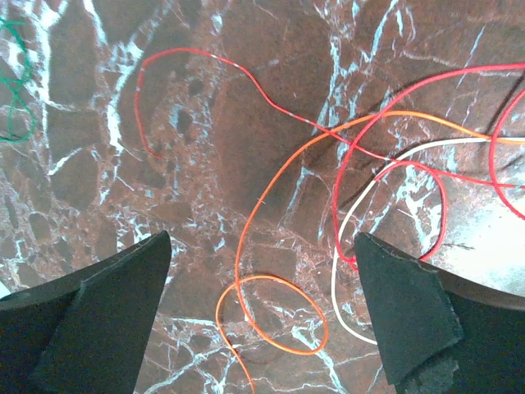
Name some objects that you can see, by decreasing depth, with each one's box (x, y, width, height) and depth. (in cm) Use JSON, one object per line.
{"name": "green string", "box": [0, 18, 37, 125], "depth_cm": 28.6}
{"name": "red cord", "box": [375, 161, 73, 98], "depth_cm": 18.2}
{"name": "red cord", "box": [489, 89, 36, 130], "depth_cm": 16.1}

